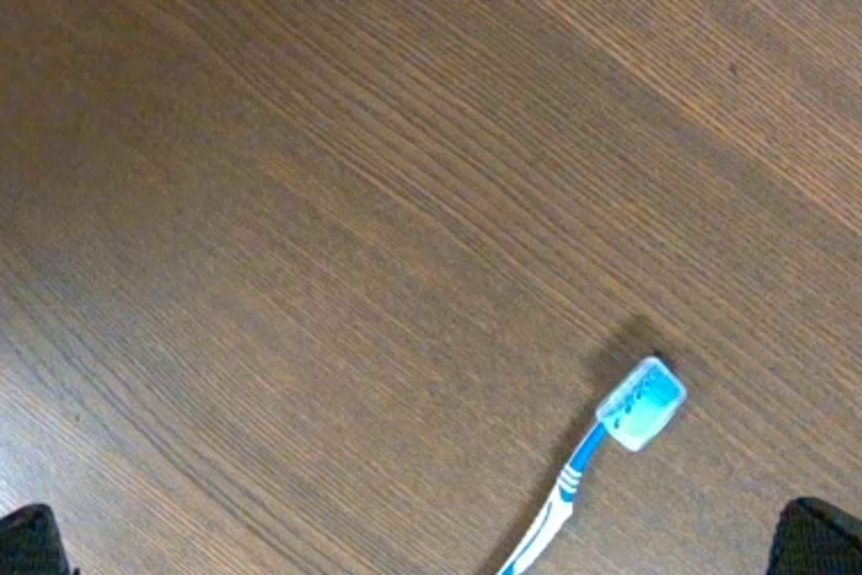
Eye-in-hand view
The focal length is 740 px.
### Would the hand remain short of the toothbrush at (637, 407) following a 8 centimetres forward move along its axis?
yes

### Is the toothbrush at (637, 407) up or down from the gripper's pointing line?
down

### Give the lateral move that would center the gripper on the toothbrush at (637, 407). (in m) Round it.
0.09 right

